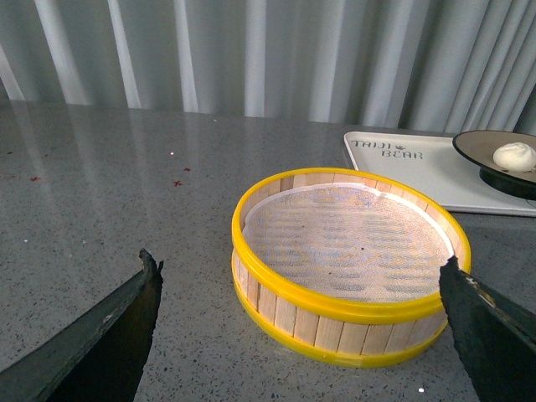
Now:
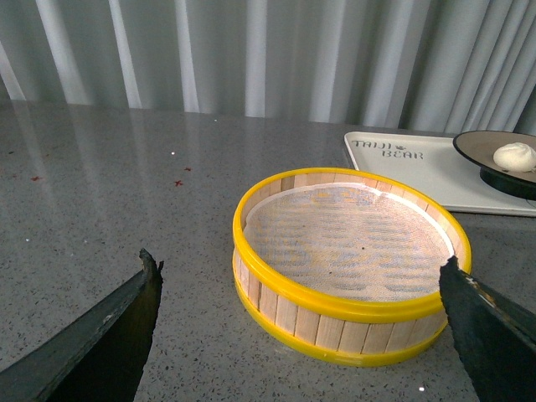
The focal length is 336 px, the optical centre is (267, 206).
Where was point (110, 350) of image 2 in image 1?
on the gripper
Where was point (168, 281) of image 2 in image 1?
[167, 282]
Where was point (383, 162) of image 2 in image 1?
[383, 162]
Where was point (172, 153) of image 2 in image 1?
[172, 153]
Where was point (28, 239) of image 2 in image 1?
[26, 240]
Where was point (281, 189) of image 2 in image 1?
[281, 189]
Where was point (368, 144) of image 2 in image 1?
[367, 144]
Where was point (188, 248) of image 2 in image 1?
[186, 248]
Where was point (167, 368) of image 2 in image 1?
[166, 369]
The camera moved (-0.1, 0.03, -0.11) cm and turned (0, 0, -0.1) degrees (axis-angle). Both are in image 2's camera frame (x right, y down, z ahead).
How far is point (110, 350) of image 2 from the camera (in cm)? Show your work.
Match in image 1: it moves with the camera, so can't triangulate
Depth ≈ 7.2 cm
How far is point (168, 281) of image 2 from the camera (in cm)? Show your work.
Match in image 1: (167, 282)
Lens distortion: small
With the camera's turn undone = (167, 282) rotated by (0, 0, 0.1) degrees = (167, 282)
Parallax in x = 167 - 168 = -1 px, too small to triangulate
Depth ≈ 33.2 cm
